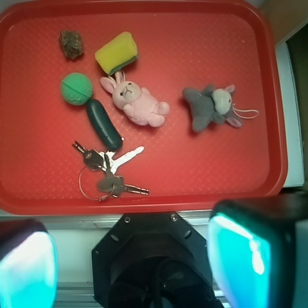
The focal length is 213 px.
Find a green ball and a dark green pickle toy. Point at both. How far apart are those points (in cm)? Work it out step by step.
Green ball: at (76, 88), depth ≈ 26.7 cm
Dark green pickle toy: at (105, 122), depth ≈ 27.4 cm
Offset across the image ≈ 5.6 cm
Depth offset = 27.4 - 26.7 = 0.7 cm
Distance = √(offset across the image² + depth offset²) = √(5.6² + 0.7²) = 5.6 cm
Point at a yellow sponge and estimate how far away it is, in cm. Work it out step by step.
Location: (117, 51)
Edges: (99, 65), (134, 42)
Span in the image = √((134 - 99)² + (65 - 42)²) = 42 px
Real span ≈ 5.4 cm
Distance from the camera = focal length × real span / span in the image = 213 × 5.4 / 42 = 27.4 cm
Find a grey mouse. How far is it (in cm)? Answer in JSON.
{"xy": [212, 106], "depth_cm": 27.7}
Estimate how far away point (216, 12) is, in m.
0.299
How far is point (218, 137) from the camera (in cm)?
29.0
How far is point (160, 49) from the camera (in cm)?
29.5
